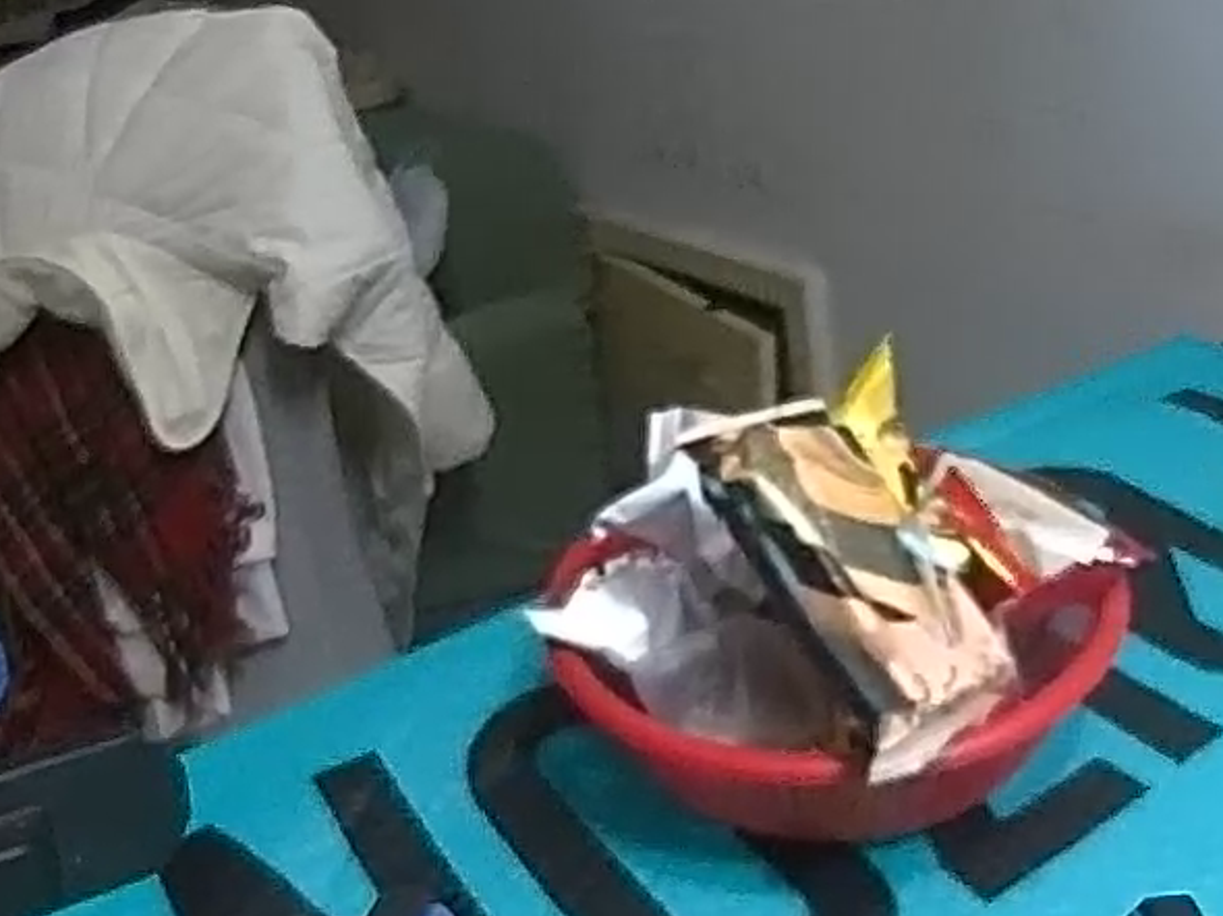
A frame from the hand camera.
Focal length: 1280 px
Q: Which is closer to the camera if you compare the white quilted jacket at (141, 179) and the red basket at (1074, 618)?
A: the red basket
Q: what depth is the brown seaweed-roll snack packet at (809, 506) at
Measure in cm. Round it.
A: 31 centimetres
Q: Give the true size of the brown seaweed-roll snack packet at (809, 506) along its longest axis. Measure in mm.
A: 91 millimetres
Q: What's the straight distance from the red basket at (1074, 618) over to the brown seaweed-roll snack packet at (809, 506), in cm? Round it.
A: 10 centimetres
